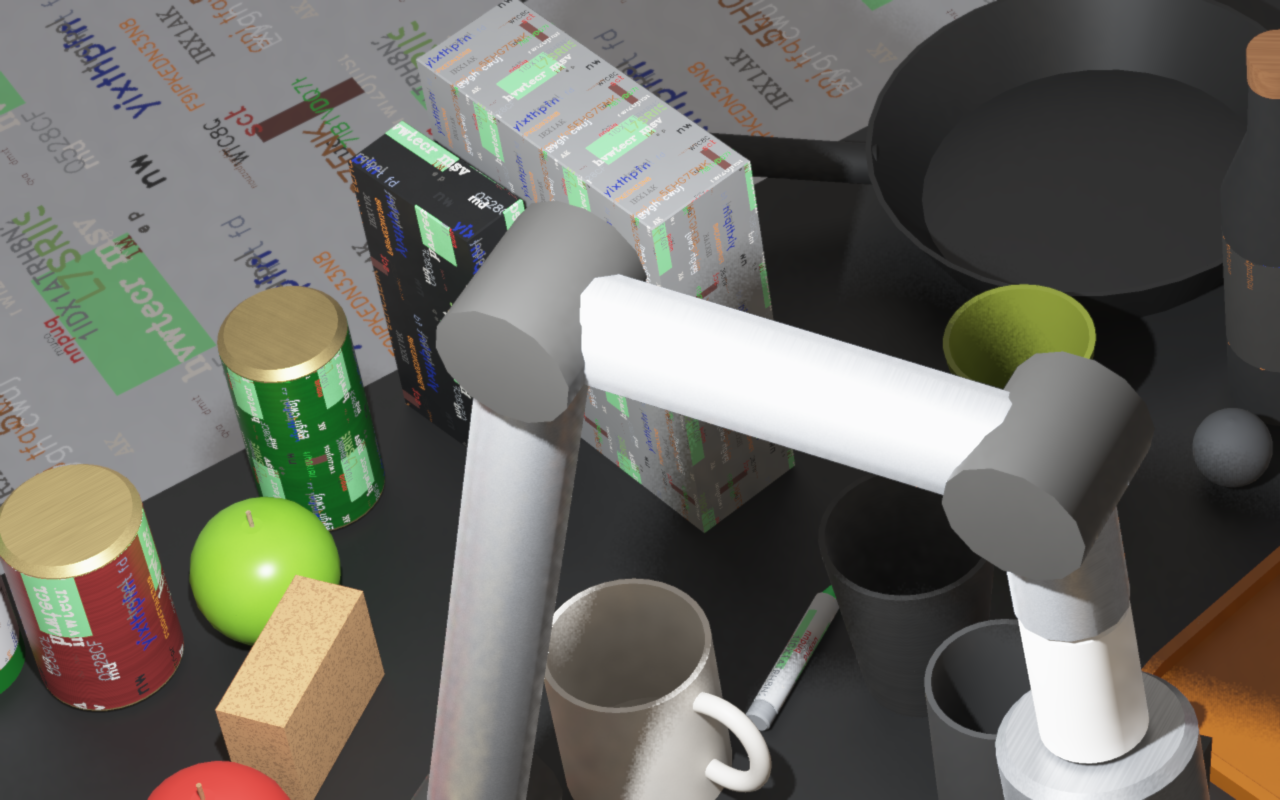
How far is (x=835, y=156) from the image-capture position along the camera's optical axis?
236.1 cm

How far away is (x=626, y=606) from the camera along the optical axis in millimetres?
2129

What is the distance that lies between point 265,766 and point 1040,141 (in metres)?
0.572

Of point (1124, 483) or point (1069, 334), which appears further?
point (1069, 334)

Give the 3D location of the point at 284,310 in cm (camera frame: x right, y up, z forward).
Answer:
(-17.8, 4.5, 222.6)

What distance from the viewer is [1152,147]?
2.396 meters

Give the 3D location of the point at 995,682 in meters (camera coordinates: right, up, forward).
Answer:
(0.167, -0.133, 2.090)

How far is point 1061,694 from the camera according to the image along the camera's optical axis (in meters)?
1.723

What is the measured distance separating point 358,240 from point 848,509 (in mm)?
1568

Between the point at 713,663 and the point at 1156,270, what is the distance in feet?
1.274

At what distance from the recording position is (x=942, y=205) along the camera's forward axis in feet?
7.828

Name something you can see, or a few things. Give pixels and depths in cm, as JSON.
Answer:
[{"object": "pan", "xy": [1055, 148], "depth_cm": 240.5}, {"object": "can", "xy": [302, 403], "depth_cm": 221.2}]

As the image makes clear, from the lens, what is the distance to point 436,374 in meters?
2.286

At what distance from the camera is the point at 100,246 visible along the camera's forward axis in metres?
3.683

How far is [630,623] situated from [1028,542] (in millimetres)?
505

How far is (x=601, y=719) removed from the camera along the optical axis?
2.070m

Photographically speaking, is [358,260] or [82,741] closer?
[82,741]

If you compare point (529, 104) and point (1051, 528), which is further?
point (529, 104)
